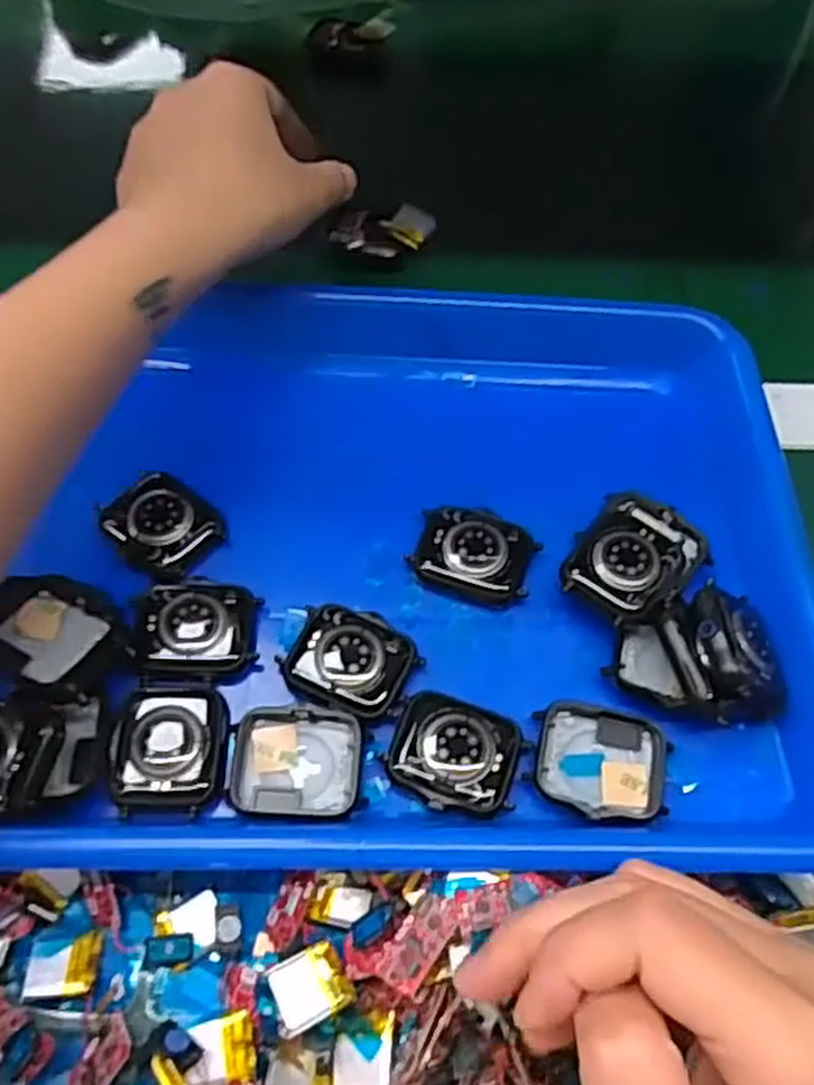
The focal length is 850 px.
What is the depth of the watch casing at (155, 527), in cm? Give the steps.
Edges: (126, 564), (207, 500)
True span ≈ 4.0 cm
Span in pixels = √((207 − 126)² + (564 − 500)²) = 103 px
Distance = focal length × true span ÷ span in pixels = 850 × 4.0 ÷ 103 = 33.0 cm
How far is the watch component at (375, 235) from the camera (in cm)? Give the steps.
Edges: (329, 240), (436, 225)
True span ≈ 5.7 cm
Span in pixels = √((436 − 329)² + (240 − 225)²) = 108 px
Distance = focal length × true span ÷ span in pixels = 850 × 5.7 ÷ 108 = 44.9 cm
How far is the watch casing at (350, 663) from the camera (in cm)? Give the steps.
Edges: (298, 635), (402, 692)
True span ≈ 4.3 cm
Span in pixels = √((402 − 298)² + (692 − 635)²) = 119 px
Distance = focal length × true span ÷ span in pixels = 850 × 4.3 ÷ 119 = 30.7 cm
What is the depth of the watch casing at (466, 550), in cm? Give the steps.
Edges: (408, 557), (523, 597)
True span ≈ 4.7 cm
Span in pixels = √((523 − 408)² + (597 − 557)²) = 122 px
Distance = focal length × true span ÷ span in pixels = 850 × 4.7 ÷ 122 = 32.7 cm
